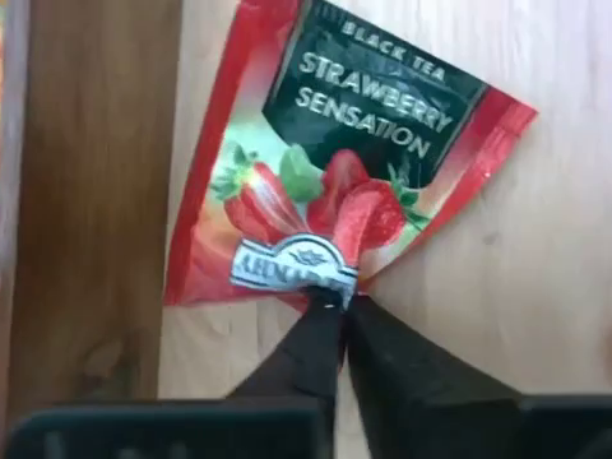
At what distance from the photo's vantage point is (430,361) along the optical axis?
6.7 cm

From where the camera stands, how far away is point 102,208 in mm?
87

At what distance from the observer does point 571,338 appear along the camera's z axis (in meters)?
0.081

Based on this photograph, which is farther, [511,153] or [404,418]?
[511,153]

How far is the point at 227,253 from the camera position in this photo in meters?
0.092

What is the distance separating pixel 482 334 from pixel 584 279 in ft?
0.072

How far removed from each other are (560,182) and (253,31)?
6.8 centimetres

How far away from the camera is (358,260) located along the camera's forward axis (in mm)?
92

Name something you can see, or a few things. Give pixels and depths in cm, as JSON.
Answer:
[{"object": "red strawberry black tea sachet", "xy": [334, 166], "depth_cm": 8.9}, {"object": "wooden tray", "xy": [80, 218], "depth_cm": 8.2}]

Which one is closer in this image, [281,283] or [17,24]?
[17,24]

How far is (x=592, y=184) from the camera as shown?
0.079 metres

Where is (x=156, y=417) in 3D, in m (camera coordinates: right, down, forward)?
(-0.013, 0.016, 0.034)

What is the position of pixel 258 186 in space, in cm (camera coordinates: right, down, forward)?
(-1.0, -0.9, 9.0)

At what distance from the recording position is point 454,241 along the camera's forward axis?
88mm

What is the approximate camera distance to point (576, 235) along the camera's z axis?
0.080 m

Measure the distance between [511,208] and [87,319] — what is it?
0.091 metres

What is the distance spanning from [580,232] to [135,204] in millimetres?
96
